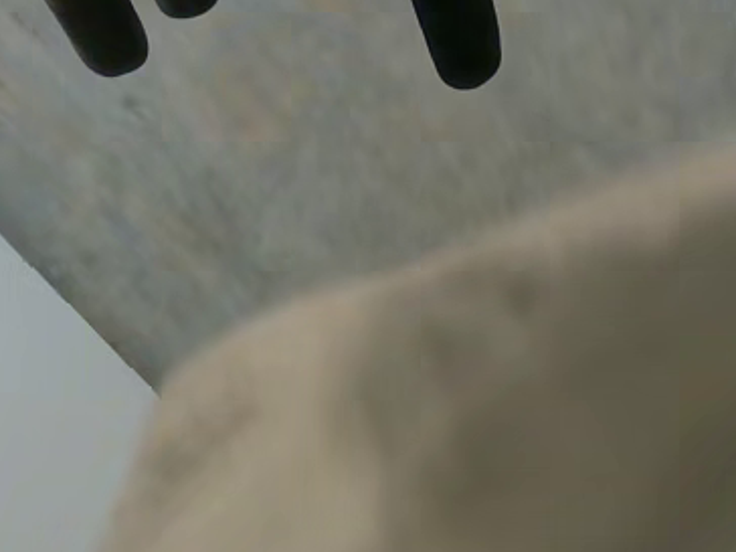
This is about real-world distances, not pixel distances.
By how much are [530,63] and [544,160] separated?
0.062 m

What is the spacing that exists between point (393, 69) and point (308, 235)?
0.392 ft

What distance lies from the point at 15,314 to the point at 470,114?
0.311m

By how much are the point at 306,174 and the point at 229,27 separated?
0.108m

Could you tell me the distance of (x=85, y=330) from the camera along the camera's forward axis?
1.758 ft

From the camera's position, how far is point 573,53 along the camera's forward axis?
487 mm

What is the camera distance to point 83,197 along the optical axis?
1.759 feet

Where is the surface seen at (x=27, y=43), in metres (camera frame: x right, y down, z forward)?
(-0.224, -0.154, 0.532)

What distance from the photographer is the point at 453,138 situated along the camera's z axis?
0.501 m

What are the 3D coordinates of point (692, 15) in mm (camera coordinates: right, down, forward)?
(202, -163, 475)

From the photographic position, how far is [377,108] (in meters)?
0.505

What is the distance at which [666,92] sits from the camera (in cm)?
48.1

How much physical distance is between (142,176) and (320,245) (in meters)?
0.126

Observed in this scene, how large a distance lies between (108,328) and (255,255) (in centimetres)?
11.2

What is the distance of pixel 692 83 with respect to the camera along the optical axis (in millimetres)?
479

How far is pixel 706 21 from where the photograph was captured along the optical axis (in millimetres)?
474

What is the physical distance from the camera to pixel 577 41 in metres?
0.486

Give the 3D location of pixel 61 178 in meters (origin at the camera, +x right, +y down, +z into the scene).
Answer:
(-0.202, -0.065, 0.537)
